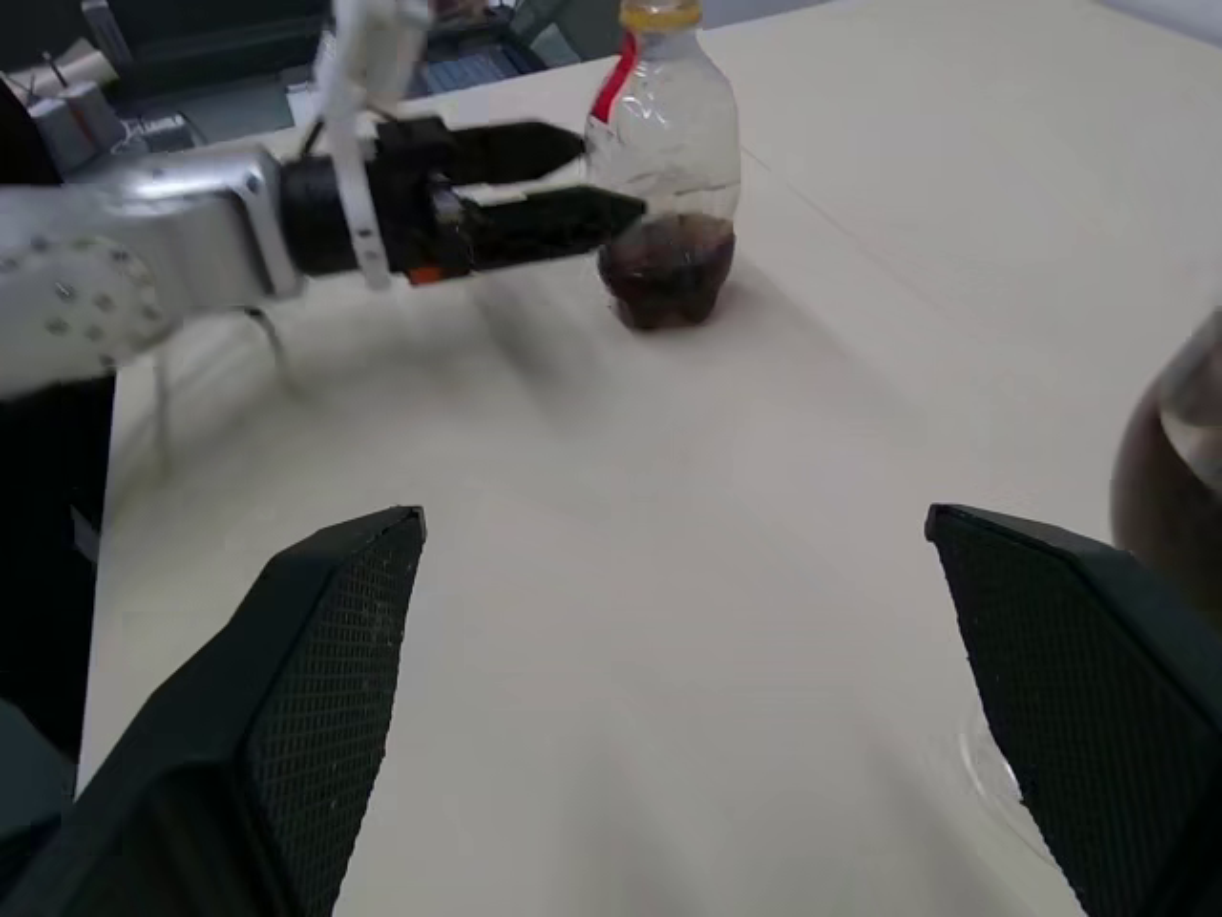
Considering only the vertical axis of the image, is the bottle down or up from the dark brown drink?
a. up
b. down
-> a.
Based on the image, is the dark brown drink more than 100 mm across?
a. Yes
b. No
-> b.
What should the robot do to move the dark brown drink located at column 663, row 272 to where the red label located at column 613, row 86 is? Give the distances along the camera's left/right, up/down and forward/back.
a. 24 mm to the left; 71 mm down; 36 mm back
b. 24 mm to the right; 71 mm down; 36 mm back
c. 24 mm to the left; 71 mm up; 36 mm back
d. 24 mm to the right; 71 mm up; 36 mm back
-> c.
